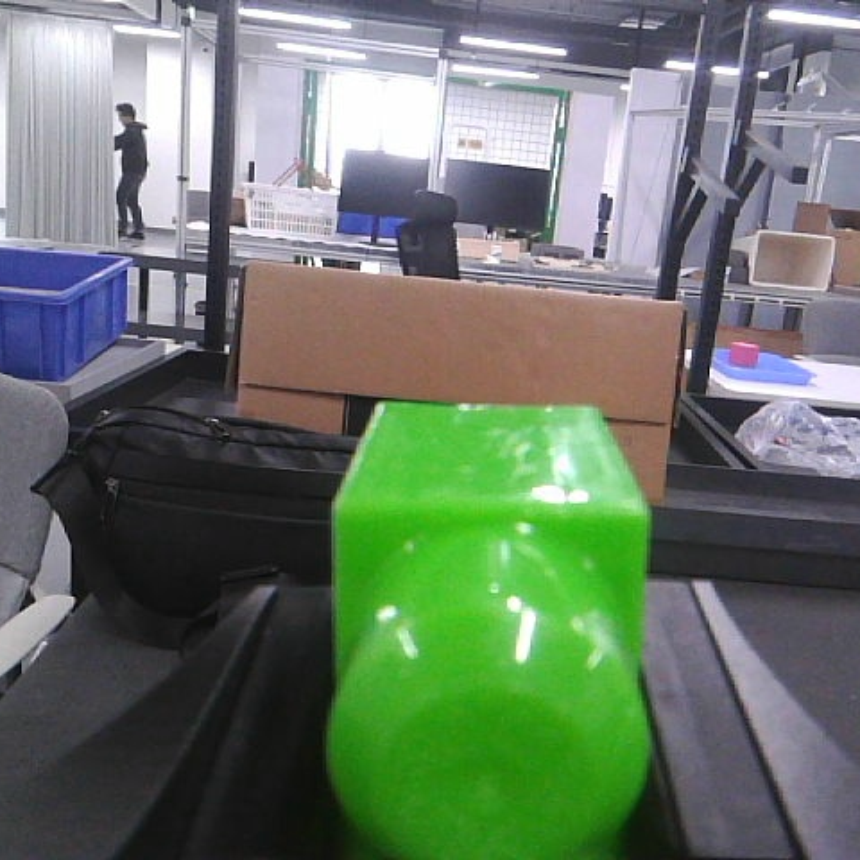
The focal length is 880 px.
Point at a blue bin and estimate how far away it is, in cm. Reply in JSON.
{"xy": [13, 307], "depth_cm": 144.5}
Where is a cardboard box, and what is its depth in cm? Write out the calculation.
Pixel: (452, 343)
Opposite edges: (234, 350), (676, 403)
Size in the image = √((676 − 234)² + (403 − 350)²) = 445 px
Real size ≈ 48.9 cm
Distance = focal length × real size / size in the image = 880 × 48.9 / 445 = 96.7 cm
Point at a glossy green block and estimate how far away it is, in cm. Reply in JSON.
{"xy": [493, 593], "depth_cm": 7.7}
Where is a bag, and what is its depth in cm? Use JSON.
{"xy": [165, 509], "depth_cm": 73.3}
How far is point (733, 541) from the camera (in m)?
0.936
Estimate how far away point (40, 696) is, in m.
0.647
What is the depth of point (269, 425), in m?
0.821
